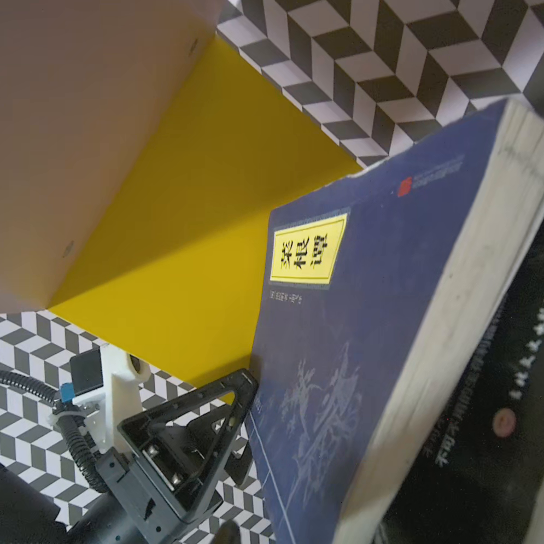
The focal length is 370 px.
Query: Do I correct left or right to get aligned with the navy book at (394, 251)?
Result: Right.
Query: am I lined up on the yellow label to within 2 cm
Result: No.
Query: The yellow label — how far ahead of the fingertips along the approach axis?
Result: 11 cm.
